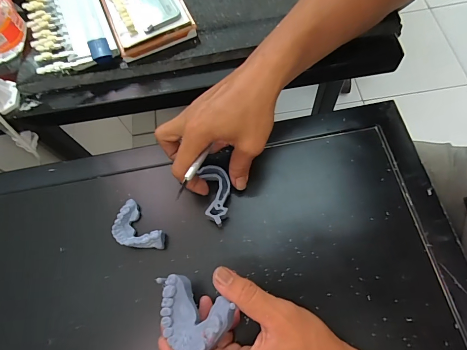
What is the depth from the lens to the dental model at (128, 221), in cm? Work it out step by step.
Edge pixels: (111, 233), (165, 233)
True span parallel to the image plane ≈ 6.1 cm
Span in the image = 165 − 111 = 54 px
Focal length ≈ 310 px
Depth = focal length × true span ÷ span in the image = 310 × 6.1 ÷ 54 = 35.0 cm
